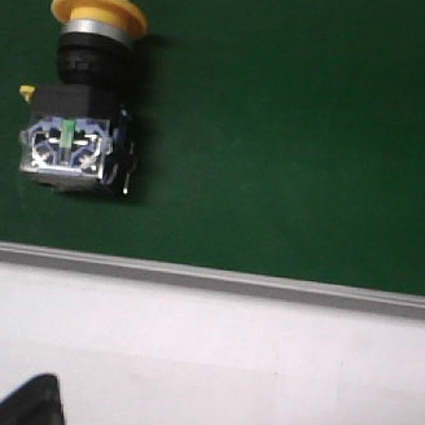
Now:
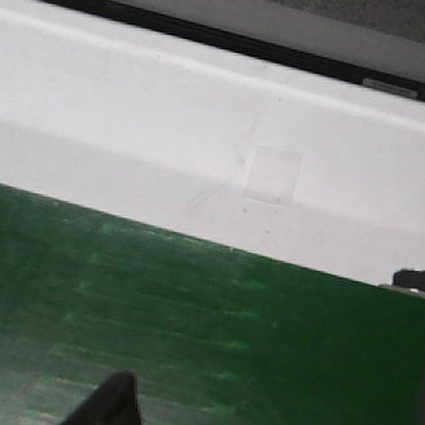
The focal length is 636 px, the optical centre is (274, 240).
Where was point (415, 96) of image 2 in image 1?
out of view
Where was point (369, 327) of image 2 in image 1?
out of view
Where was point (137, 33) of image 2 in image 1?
out of view
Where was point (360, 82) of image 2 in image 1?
out of view
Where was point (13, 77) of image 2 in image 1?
out of view
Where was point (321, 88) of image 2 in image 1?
out of view
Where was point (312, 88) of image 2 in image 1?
out of view
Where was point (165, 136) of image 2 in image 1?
out of view
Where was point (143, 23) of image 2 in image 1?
out of view
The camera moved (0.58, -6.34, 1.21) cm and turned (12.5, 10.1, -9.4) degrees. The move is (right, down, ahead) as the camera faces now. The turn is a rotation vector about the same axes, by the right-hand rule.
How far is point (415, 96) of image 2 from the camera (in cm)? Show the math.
In image 1: out of view, so can't triangulate
Depth by eye ≈ 44.0 cm
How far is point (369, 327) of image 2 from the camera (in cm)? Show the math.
In image 1: out of view, so can't triangulate
Depth by eye ≈ 28.3 cm
